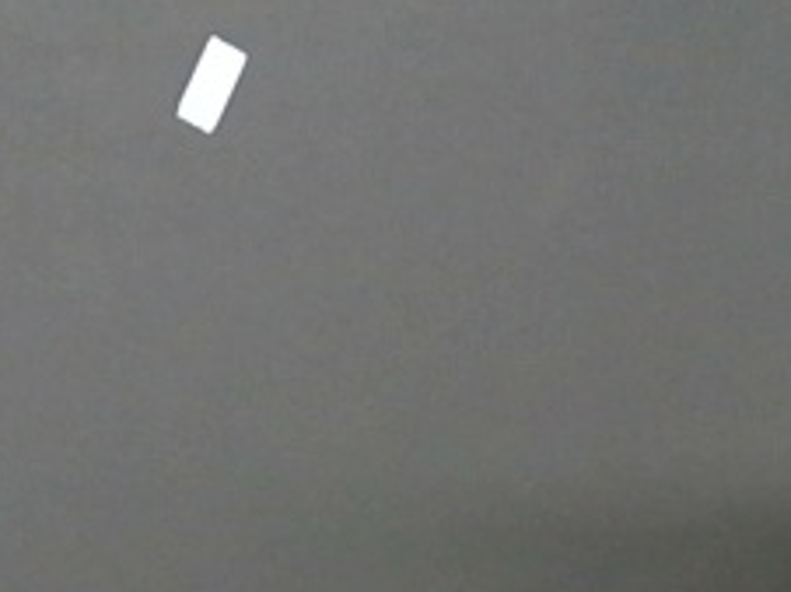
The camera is 618 mm above the tabletop.
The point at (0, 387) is 0 mm above the tabletop.
